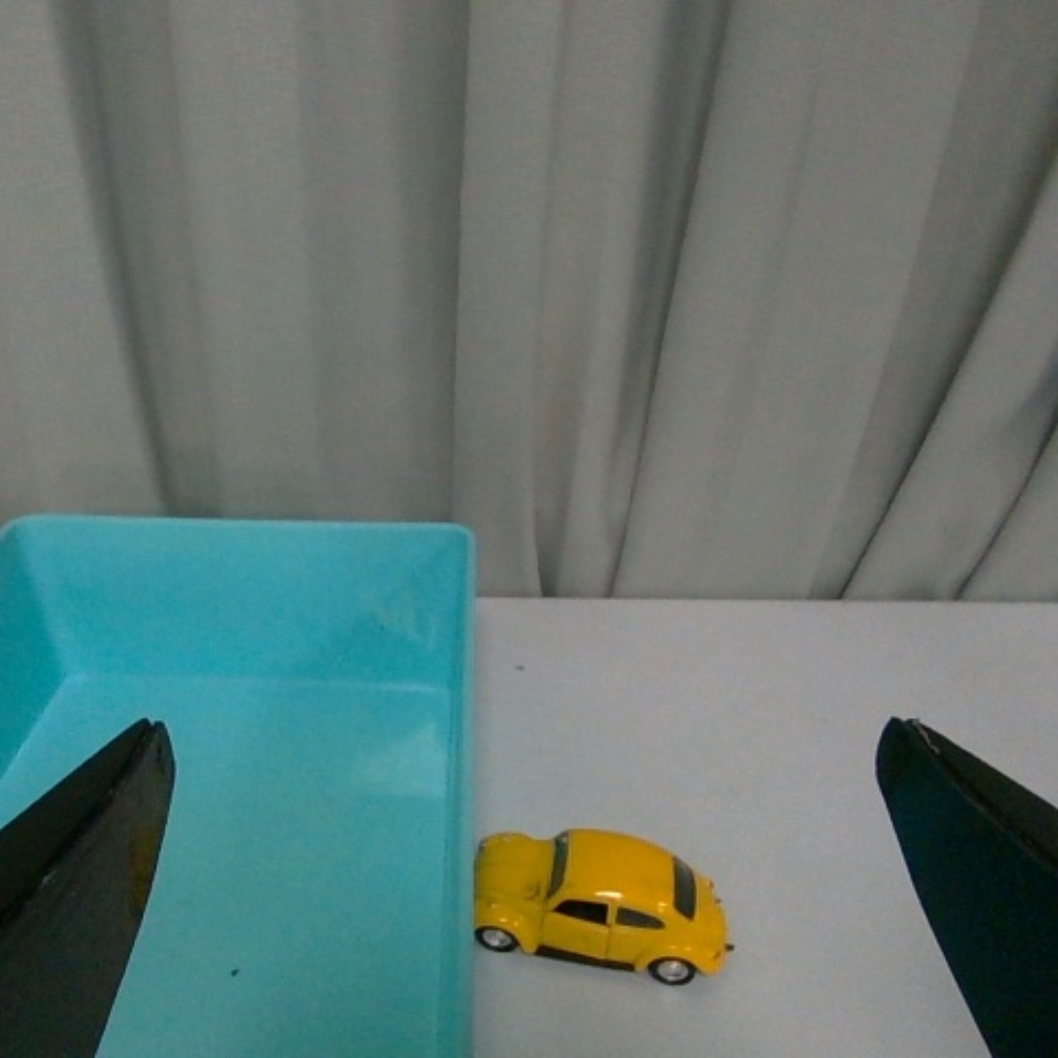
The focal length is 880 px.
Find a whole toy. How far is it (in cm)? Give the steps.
Position in the image: (598, 898)
Edge pixels: (592, 963), (617, 833)
Apparent size = √((617 − 592)² + (963 − 833)²) = 132 px
Physical size ≈ 5.2 cm
Distance from the camera = focal length × physical size ÷ apparent size = 880 × 5.2 ÷ 132 = 34.7 cm
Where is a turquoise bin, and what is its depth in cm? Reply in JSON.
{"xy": [298, 651], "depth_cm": 48.2}
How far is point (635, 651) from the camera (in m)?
0.525
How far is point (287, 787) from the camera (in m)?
0.428
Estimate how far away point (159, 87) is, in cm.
41.2
